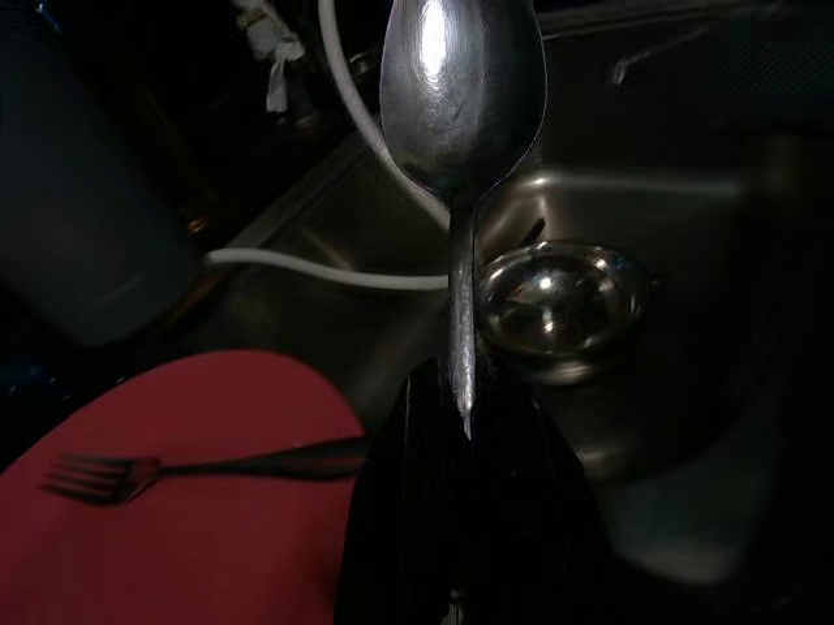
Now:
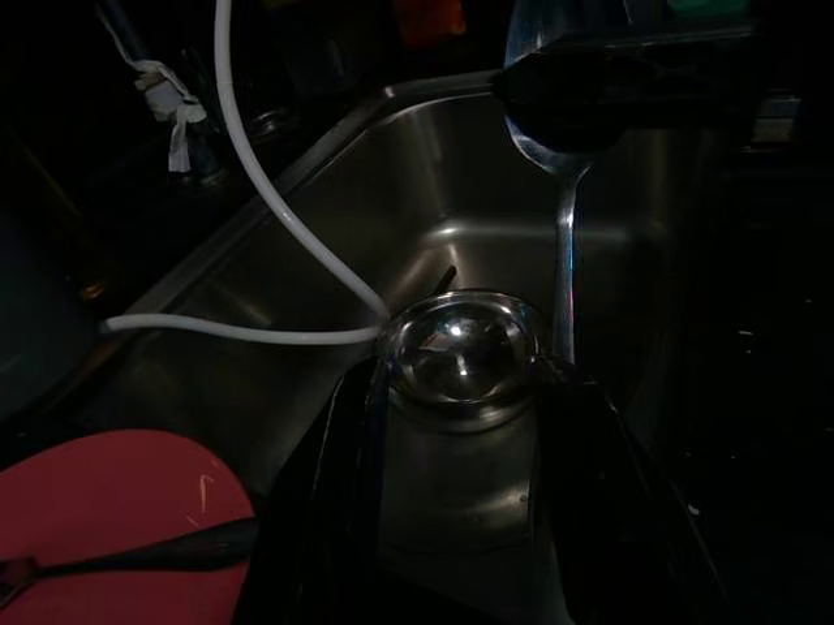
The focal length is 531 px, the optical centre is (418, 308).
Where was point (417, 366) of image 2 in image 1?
[503, 317]
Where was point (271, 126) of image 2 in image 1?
[364, 68]
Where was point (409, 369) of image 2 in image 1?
[496, 319]
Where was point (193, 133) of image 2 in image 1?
[291, 72]
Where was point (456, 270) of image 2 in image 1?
[545, 221]
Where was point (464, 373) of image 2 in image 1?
[552, 326]
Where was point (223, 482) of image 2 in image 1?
[329, 402]
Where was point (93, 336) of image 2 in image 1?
[198, 267]
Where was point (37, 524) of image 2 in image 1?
[157, 429]
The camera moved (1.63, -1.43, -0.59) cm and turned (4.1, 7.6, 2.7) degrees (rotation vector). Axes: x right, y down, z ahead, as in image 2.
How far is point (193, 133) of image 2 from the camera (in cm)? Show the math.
Same point in image 1: (291, 72)
Lens distortion: small
With the camera's turn undone = (291, 72) rotated by (-4.1, -7.6, -2.7) degrees = (208, 115)
Parallax in y = 115 - 133 = -18 px
Pixels from centre = 115 - 308 = -193 px
Depth = (focal length × move down - pixels from centre × move ahead) / parallax = (531 × (-1.43) - (-193) × (-0.59)) / (-18) = (-759.33 - 113.87) / (-18) = -873.2 / (-18) = 48.5 cm
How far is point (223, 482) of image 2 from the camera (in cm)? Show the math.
Same point in image 1: (329, 402)
Lens distortion: small
With the camera's turn undone = (329, 402) rotated by (-4.1, -7.6, -2.7) degrees = (258, 451)
Parallax in x = 258 - 223 = 35 px
Pixels from centre = 258 - 418 = -160 px
Depth = (focal length × move right - pixels from centre × move ahead) / parallax = (531 × 1.63 - (-160) × (-0.59)) / 35 = (865.53 - 94.4) / 35 = 771.13 / 35 = 22.0 cm
